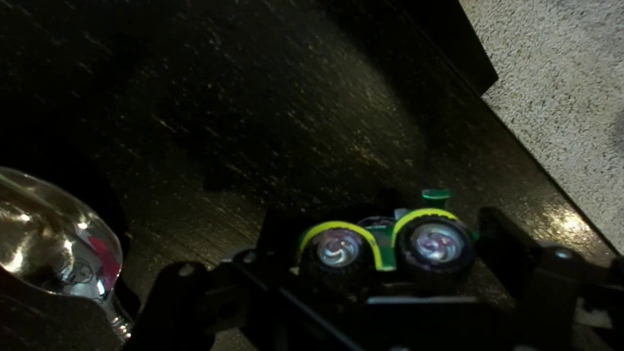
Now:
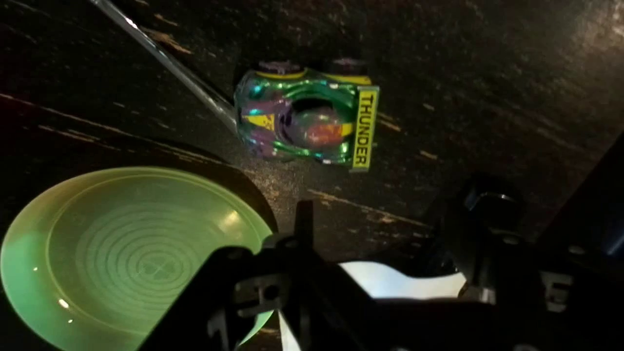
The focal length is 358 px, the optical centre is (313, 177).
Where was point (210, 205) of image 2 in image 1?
out of view
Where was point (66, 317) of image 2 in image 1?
out of view
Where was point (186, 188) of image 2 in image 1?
out of view
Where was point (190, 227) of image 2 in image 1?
out of view
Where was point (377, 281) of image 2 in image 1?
out of view
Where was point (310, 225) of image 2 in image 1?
on the gripper
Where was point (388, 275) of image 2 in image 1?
out of view
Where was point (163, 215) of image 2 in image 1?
out of view
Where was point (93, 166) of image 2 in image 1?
out of view
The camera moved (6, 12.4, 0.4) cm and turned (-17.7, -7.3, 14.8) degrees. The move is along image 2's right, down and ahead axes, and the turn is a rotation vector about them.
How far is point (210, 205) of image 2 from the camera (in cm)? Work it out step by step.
Same point in image 1: out of view, so can't triangulate
Depth by eye ≈ 25.8 cm
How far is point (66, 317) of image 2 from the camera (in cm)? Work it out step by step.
Same point in image 1: out of view, so can't triangulate
Depth by eye ≈ 27.6 cm
